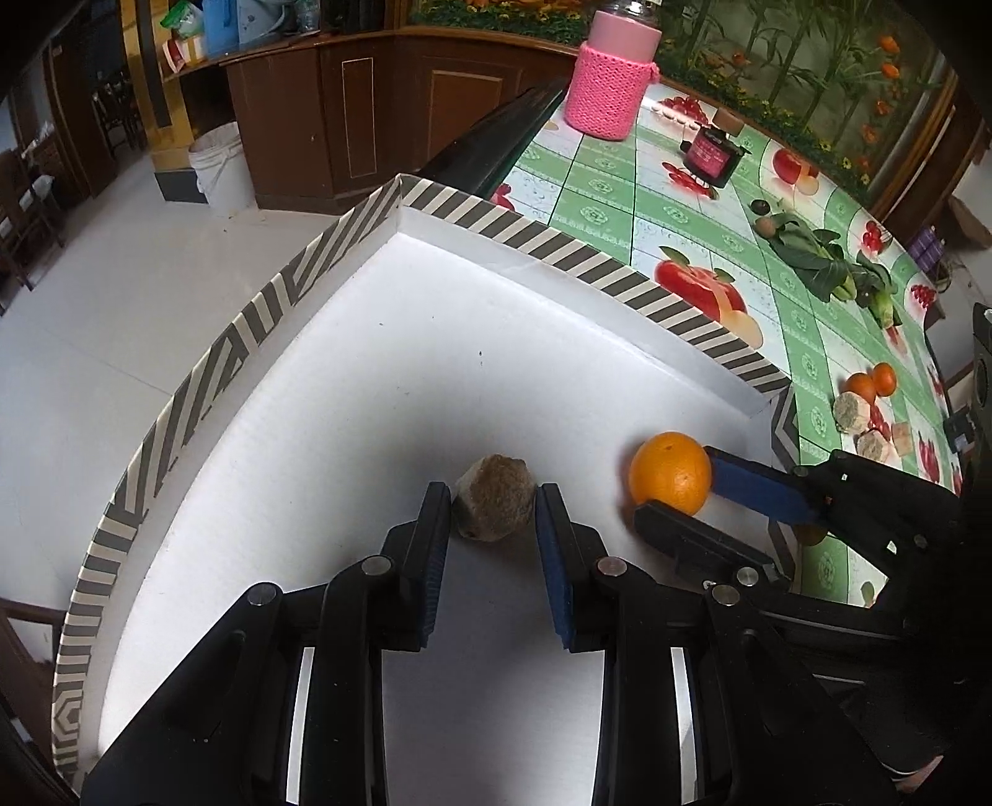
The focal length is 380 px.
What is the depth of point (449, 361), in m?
0.155
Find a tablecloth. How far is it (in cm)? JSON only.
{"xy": [620, 186], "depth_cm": 27.3}
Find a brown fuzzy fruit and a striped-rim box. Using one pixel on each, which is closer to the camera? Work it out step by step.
Brown fuzzy fruit: pixel (495, 506), depth ≈ 11.2 cm
Striped-rim box: pixel (558, 242), depth ≈ 16.5 cm
Compare the depths: 11.2 < 16.5
Answer: brown fuzzy fruit
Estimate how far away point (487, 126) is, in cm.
28.9
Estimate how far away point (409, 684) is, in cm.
9.9
